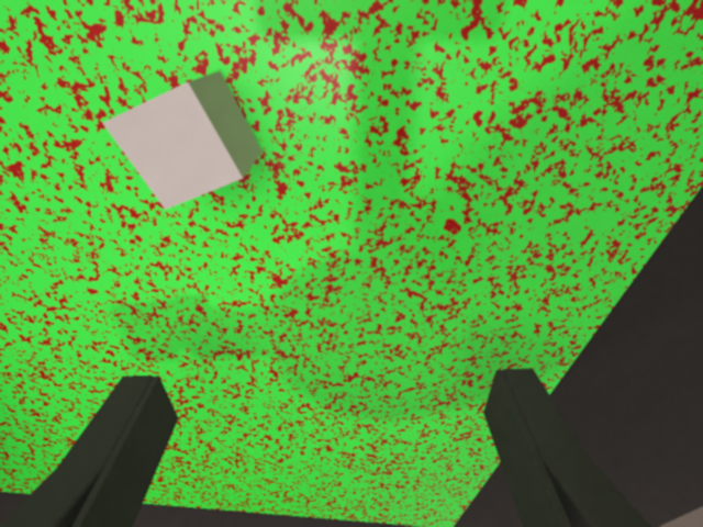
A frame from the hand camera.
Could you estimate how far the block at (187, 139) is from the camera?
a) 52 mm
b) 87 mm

b)

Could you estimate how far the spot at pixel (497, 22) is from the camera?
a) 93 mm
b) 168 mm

a)

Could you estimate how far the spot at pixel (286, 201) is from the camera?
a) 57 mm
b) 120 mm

b)

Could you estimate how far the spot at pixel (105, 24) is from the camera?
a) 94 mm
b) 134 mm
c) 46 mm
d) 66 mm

a)

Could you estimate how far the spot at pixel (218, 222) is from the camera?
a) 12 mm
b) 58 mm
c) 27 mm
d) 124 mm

d)

